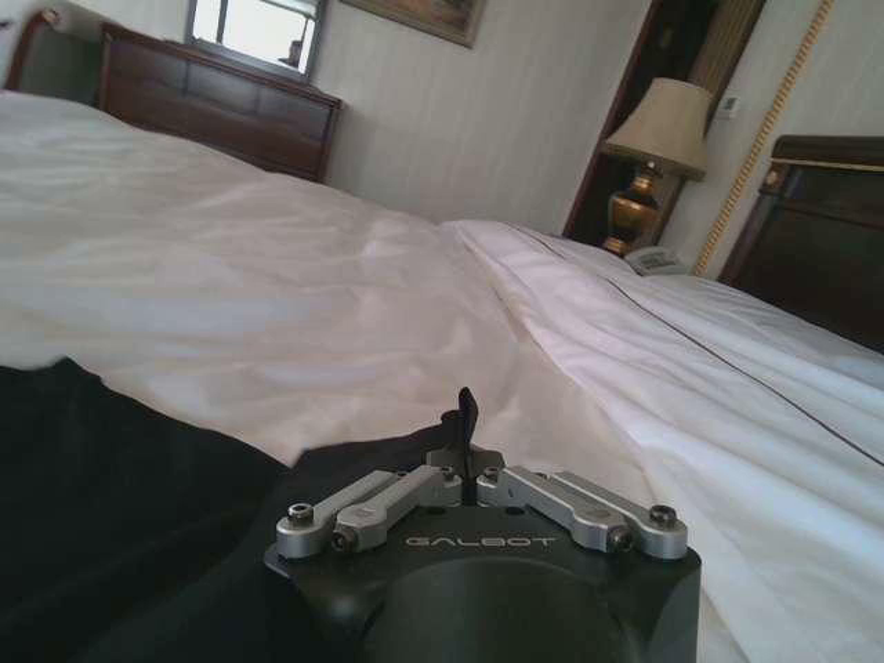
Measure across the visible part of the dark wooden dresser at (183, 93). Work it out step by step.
Actual size ≈ 109.1 cm
Opposite edges: (102, 68), (330, 140)
Apparent size = √((330 - 102)² + (140 - 68)²) = 239 px
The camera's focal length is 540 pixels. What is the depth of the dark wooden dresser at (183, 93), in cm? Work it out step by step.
Depth = focal length × actual size / apparent size = 540 × 109.1 / 239 = 246.5 cm
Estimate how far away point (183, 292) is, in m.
0.49
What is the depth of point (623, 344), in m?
0.64
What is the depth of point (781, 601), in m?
0.30
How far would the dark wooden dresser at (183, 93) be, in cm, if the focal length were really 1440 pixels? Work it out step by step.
Depth = focal length × actual size / apparent size = 1440 × 109.1 / 239 = 657.3 cm
